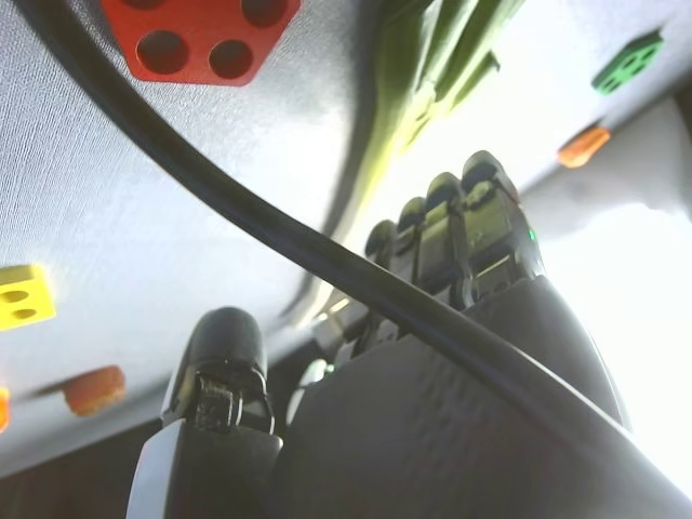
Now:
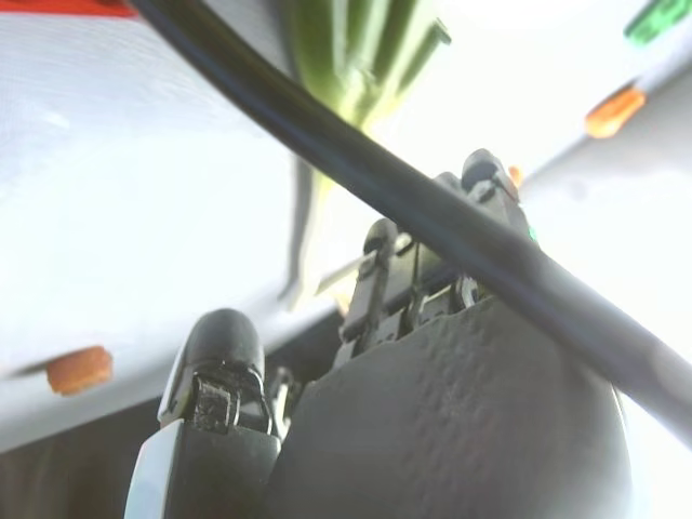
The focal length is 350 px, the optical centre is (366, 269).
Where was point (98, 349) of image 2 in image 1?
[114, 369]
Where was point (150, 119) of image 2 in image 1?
[222, 160]
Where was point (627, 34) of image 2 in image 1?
[594, 85]
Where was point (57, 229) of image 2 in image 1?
[120, 252]
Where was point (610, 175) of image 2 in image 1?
[581, 201]
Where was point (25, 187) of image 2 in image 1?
[108, 215]
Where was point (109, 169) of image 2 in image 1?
[178, 200]
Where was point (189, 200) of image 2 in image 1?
[232, 226]
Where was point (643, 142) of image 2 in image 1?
[609, 171]
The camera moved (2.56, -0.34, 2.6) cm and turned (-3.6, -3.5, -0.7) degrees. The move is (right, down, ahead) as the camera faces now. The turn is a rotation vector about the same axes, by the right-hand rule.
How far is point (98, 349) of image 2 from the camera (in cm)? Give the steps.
Match in image 1: (114, 369)
Lens distortion: small
Corrected for the turn = (114, 369) rotated by (3.6, 3.5, 0.7) degrees = (148, 339)
Shift in x = 148 - 98 = 50 px
Pixels from centre = 148 - 366 = -218 px
Depth = (focal length * move right - pixels from centre * move ahead) / shift = (350 * 2.56 - (-218) * 2.6) / 50 = (896 - (-566.8)) / 50 = 1462.8 / 50 = 29.3 cm
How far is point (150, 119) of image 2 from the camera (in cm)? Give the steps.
Match in image 1: (222, 160)
Lens distortion: small
Corrected for the turn = (222, 160) rotated by (3.6, 3.5, 0.7) degrees = (245, 137)
Shift in x = 245 - 150 = 95 px
Pixels from centre = 245 - 366 = -121 px
Depth = (focal length * move right - pixels from centre * move ahead) / shift = (350 * 2.56 - (-121) * 2.6) / 95 = (896 - (-314.6)) / 95 = 1210.6 / 95 = 12.7 cm
